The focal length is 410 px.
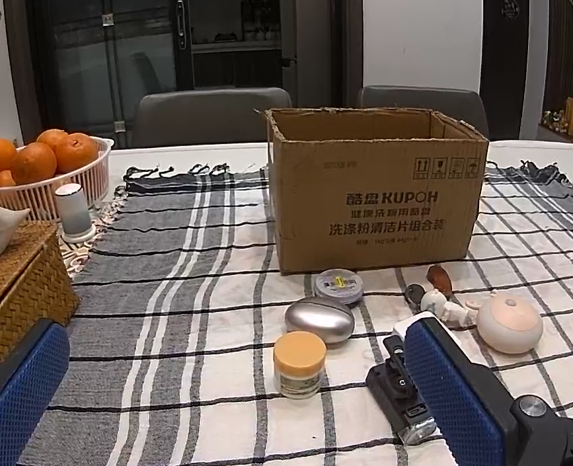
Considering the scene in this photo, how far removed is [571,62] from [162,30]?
2882 millimetres

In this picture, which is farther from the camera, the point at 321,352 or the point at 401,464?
the point at 321,352

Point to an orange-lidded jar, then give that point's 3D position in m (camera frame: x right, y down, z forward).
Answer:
(299, 363), at (0.011, 0.095, 0.288)

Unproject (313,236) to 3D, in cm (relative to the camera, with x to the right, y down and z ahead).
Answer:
(2.8, 0.4, 42.2)

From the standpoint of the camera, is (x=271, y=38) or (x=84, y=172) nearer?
(x=84, y=172)

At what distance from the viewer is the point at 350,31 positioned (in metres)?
1.518

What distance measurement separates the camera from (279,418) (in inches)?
11.22

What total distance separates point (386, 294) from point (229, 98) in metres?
0.633

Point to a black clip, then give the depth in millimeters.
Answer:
(400, 394), 277 millimeters

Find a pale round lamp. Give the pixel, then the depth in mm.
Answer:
(509, 325), 326 mm

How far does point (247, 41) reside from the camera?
3.384m

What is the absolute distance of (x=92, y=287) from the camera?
16.31 inches

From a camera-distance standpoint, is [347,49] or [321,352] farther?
[347,49]

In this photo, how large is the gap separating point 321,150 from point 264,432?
251 mm

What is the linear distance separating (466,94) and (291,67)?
1.043 meters

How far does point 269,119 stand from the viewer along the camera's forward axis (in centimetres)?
45.2

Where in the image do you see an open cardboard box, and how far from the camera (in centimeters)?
(377, 193), 40.3 centimeters

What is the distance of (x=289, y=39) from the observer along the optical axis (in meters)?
1.739

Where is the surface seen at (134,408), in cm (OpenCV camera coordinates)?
(-11.5, 14.1, 28.4)

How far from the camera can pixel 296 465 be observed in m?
0.249

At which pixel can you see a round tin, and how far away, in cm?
(338, 285), 40.1 cm

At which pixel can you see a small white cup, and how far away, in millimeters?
[74,211], 487 millimeters

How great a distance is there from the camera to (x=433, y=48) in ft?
5.164
